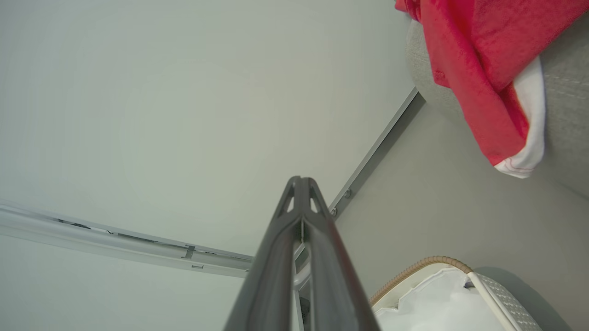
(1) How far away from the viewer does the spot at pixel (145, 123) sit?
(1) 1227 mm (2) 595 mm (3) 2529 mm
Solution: 2
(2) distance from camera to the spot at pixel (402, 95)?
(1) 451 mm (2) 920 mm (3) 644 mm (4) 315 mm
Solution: 3
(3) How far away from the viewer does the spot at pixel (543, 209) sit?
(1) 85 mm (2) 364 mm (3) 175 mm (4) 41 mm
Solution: 2
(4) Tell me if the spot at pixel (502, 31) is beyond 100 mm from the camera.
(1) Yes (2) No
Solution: 1
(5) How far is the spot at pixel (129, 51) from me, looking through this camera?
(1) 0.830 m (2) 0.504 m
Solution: 2
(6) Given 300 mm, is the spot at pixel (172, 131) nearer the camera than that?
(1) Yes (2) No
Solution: 2
